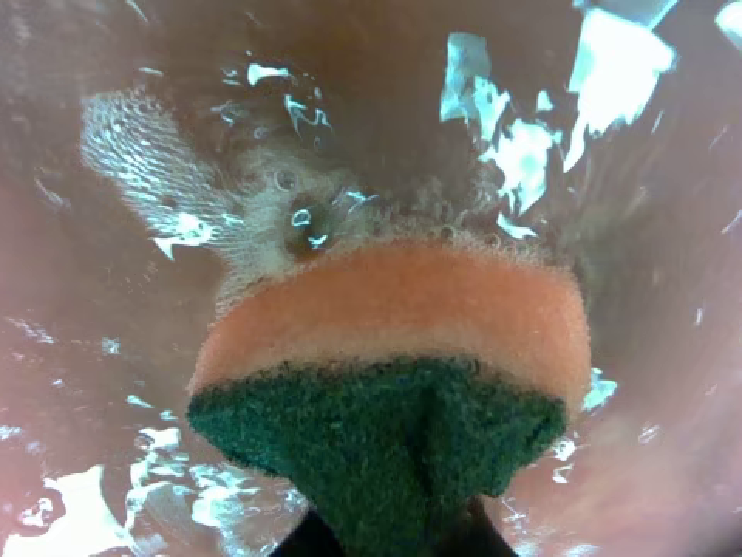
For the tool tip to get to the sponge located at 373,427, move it 0 cm to the left, 3 cm up and 2 cm back.
